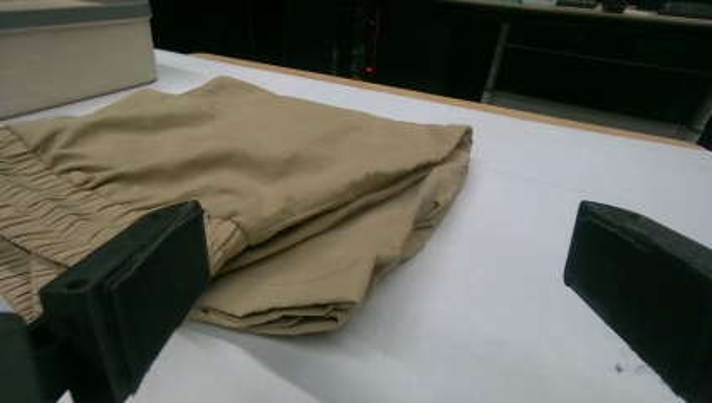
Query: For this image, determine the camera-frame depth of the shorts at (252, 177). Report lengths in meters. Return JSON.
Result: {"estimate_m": 0.240}
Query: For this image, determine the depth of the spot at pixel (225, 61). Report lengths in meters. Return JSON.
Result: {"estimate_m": 0.607}
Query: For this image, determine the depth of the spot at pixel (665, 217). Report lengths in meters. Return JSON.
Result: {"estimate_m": 0.261}
